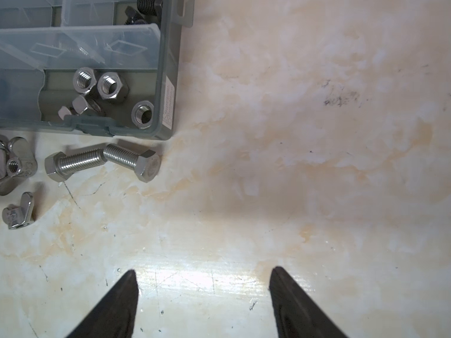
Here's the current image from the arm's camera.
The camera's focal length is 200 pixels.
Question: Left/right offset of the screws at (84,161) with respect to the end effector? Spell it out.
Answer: twelve centimetres left

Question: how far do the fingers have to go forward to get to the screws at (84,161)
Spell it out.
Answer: eleven centimetres

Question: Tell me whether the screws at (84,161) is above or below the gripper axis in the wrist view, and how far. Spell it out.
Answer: one centimetre up

